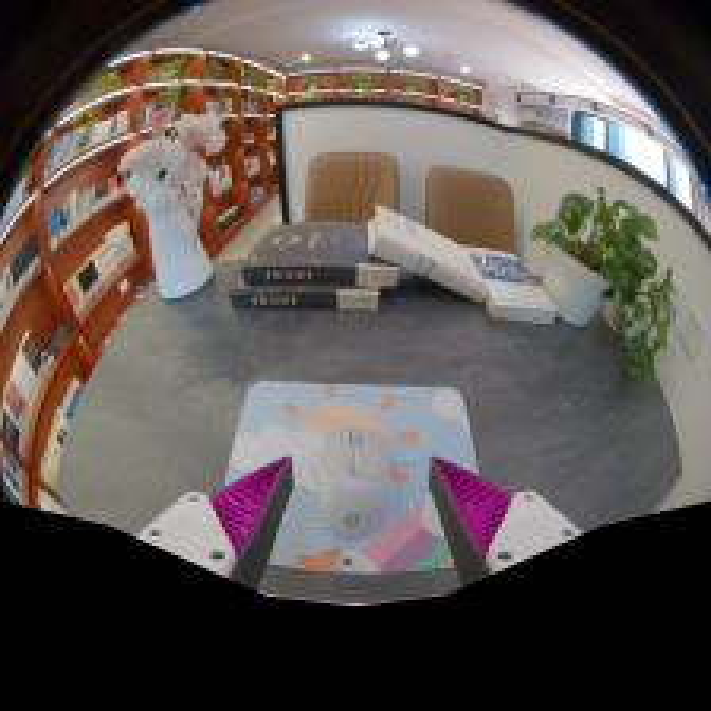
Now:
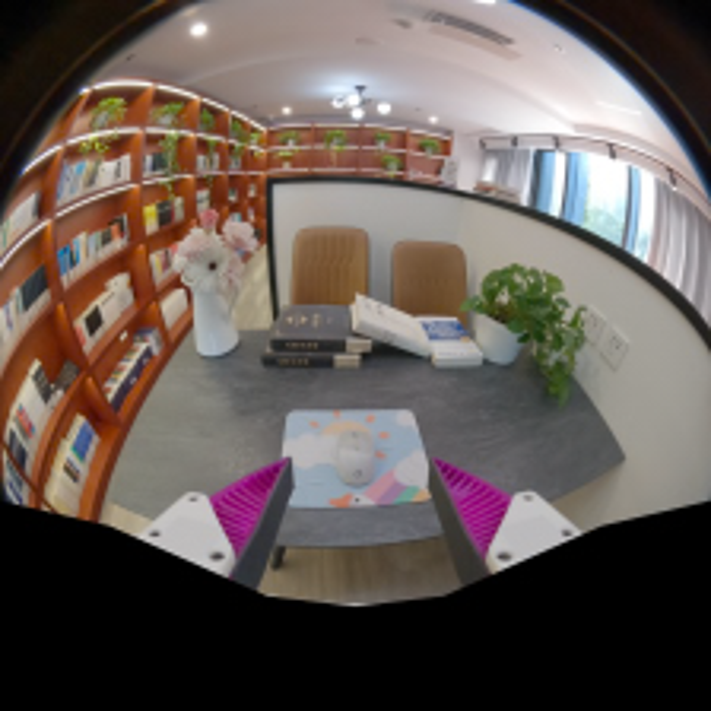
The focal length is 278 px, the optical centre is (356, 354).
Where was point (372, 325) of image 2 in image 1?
[400, 245]
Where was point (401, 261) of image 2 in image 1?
[438, 188]
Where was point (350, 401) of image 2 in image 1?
[357, 367]
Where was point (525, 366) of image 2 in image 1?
[599, 334]
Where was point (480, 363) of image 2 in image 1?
[553, 320]
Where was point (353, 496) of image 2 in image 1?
[342, 555]
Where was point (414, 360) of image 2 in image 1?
[461, 305]
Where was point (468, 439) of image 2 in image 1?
[543, 446]
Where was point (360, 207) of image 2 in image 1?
[387, 133]
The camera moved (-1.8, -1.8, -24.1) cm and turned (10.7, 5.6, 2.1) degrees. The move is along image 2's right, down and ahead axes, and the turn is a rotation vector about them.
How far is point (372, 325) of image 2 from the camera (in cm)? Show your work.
In image 1: (400, 245)
Lens distortion: too large to triangulate
Depth by eye: about 64.3 cm
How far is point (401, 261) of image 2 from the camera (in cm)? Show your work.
In image 1: (438, 188)
Lens distortion: too large to triangulate
Depth by eye: about 120.2 cm
